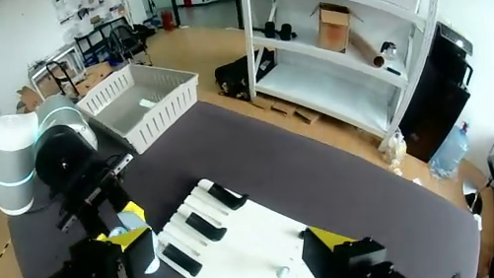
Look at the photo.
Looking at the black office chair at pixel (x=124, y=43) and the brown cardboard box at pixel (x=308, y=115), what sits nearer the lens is the brown cardboard box.
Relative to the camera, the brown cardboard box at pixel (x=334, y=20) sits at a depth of 88.9 centimeters.
